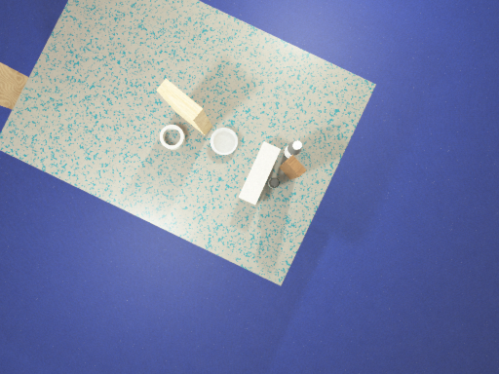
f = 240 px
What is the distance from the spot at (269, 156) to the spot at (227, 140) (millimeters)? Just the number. 200
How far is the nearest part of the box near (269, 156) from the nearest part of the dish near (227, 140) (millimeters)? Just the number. 97
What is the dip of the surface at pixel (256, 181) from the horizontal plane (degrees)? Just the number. 0
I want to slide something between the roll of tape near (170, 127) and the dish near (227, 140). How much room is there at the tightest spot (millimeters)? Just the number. 112
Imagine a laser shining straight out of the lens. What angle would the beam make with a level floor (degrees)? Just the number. 89
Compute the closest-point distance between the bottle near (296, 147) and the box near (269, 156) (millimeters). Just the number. 21
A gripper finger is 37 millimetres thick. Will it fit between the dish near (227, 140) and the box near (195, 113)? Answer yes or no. No
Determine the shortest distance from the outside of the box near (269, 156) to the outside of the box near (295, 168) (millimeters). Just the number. 26
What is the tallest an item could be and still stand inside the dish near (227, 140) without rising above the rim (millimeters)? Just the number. 17
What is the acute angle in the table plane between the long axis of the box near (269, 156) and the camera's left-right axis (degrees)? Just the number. 66
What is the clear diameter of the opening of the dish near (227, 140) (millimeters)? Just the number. 115
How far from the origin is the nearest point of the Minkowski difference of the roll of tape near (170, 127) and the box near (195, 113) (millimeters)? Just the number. 43
